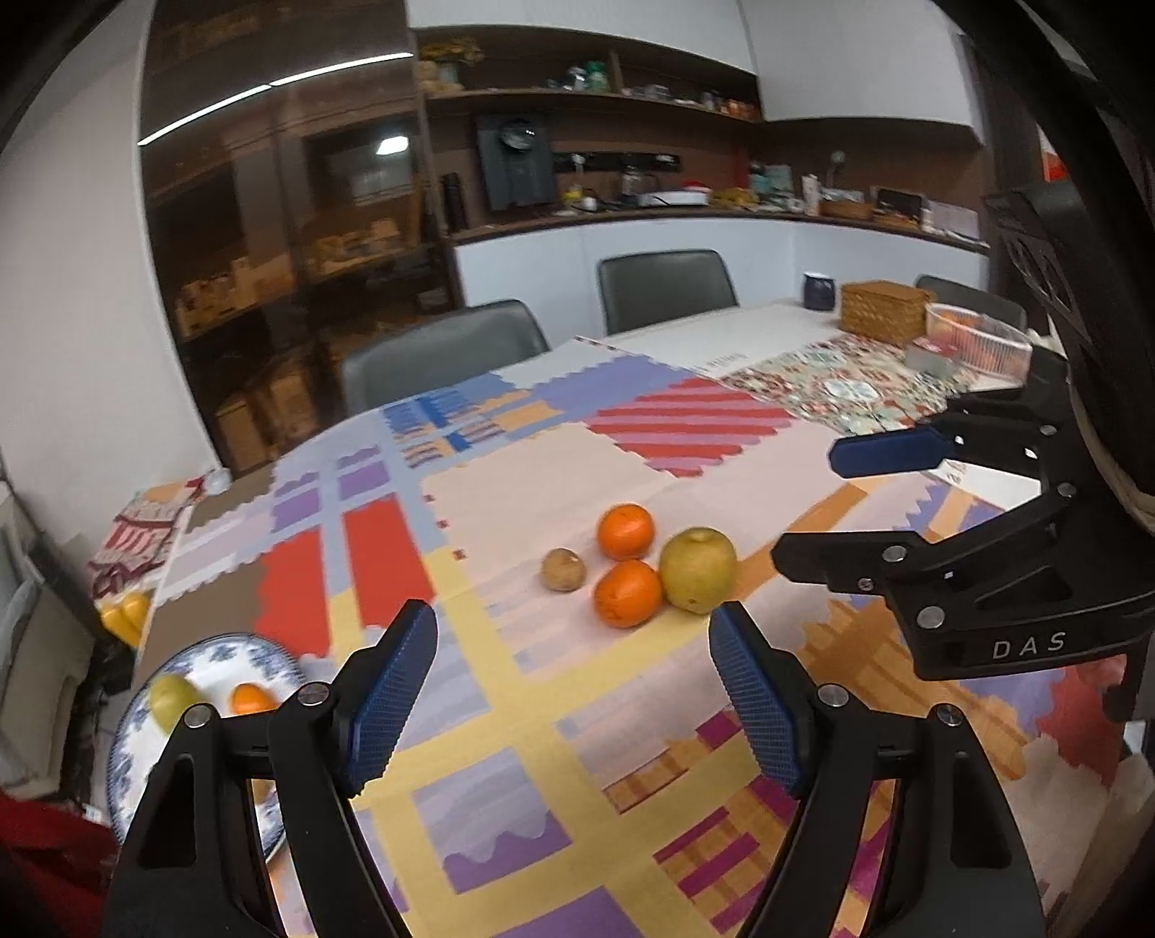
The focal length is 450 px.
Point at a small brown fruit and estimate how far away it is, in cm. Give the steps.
Position in the image: (563, 571)
Endpoints: (541, 566), (586, 574)
Size in the image = √((586 − 541)² + (574 − 566)²) = 46 px
True size ≈ 2.9 cm
Distance from the camera = focal length × true size / size in the image = 450 × 2.9 / 46 = 28.4 cm
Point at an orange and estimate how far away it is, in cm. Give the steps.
Position in the image: (627, 594)
Endpoints: (603, 620), (653, 570)
Size in the image = √((653 − 603)² + (620 − 570)²) = 71 px
True size ≈ 3.9 cm
Distance from the camera = focal length × true size / size in the image = 450 × 3.9 / 71 = 24.7 cm
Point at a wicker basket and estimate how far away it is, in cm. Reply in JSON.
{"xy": [884, 311], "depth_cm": 62.1}
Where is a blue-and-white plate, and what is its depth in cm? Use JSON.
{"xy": [222, 662], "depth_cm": 23.9}
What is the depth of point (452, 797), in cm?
17.4
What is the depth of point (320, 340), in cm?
105.8
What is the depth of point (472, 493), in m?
0.400
